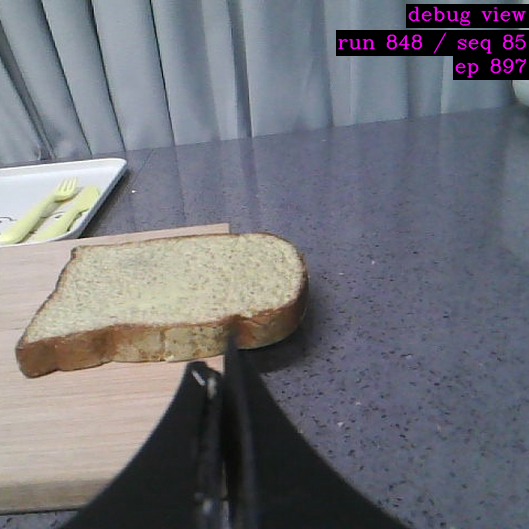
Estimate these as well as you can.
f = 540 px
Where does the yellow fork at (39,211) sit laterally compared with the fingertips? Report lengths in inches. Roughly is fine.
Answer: left: 7 in
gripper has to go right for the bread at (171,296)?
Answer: no
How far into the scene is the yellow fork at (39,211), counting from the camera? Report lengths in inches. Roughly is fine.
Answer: 20 in
